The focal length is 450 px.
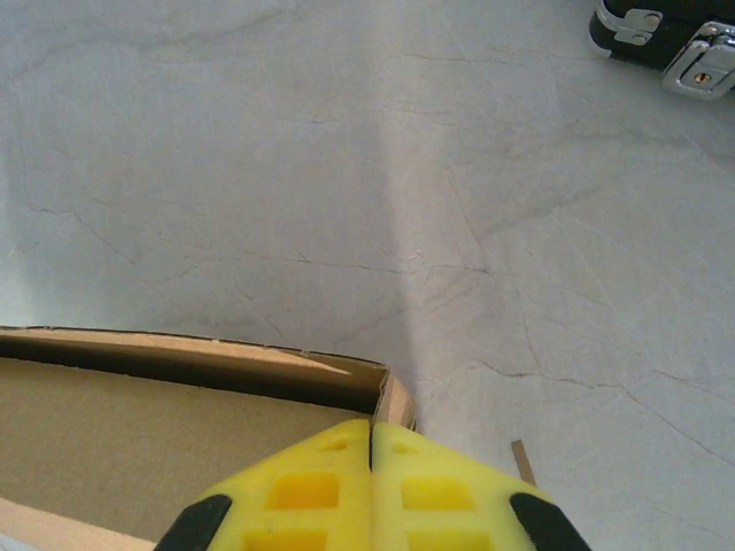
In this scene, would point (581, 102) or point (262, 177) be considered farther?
point (262, 177)

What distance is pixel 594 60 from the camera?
0.23 meters

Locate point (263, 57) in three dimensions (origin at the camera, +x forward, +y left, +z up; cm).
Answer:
(27.1, 6.0, 13.2)

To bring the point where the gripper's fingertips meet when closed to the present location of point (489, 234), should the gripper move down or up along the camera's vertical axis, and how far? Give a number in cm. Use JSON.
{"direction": "up", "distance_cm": 5.7}

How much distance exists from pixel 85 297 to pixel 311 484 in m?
0.27

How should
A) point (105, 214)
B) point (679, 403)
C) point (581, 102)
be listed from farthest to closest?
point (105, 214) → point (581, 102) → point (679, 403)

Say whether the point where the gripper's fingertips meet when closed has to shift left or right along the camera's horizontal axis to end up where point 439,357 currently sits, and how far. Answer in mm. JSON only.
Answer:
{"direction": "right", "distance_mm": 38}

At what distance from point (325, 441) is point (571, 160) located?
7.95 inches

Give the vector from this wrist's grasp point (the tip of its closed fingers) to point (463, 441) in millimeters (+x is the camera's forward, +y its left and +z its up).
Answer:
(132, -49, -47)

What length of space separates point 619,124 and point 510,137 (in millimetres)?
52

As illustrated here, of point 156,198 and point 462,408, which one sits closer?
point 462,408

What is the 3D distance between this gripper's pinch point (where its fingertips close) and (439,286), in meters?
0.15

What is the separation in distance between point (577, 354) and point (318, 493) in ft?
0.60

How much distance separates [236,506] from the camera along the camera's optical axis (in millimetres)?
62

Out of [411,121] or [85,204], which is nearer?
[411,121]

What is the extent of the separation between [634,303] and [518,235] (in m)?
0.06

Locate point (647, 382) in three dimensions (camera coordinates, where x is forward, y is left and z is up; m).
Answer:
(0.208, -0.133, -0.049)

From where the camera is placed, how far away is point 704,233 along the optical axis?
208 mm

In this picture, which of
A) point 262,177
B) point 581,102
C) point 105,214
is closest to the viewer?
point 581,102

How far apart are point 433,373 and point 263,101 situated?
7.28 inches

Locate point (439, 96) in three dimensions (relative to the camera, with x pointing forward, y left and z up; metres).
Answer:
(0.244, -0.042, 0.098)

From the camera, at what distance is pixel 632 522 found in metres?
0.20

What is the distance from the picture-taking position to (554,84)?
0.756 ft

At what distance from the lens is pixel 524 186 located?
0.23m

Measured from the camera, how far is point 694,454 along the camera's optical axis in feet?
0.66

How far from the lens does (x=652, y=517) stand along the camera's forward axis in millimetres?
202

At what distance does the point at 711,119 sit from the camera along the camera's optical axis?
0.696ft
